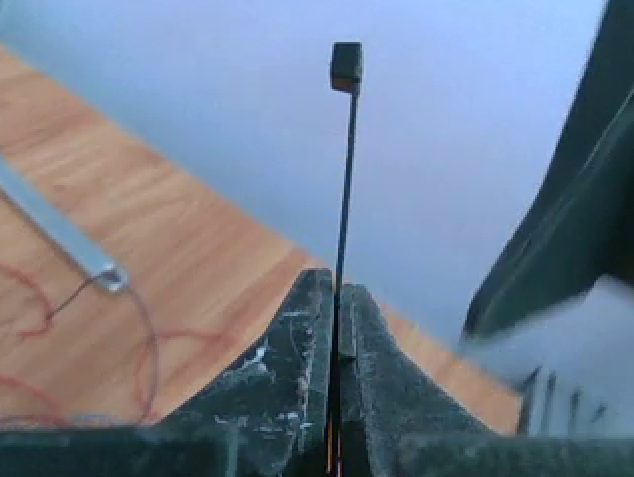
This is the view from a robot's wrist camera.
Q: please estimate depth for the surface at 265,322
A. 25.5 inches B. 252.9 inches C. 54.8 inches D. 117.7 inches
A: A
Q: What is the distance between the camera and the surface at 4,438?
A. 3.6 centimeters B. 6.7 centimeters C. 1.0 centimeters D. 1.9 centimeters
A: A
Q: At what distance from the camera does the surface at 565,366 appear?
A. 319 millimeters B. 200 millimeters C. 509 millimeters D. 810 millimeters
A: D
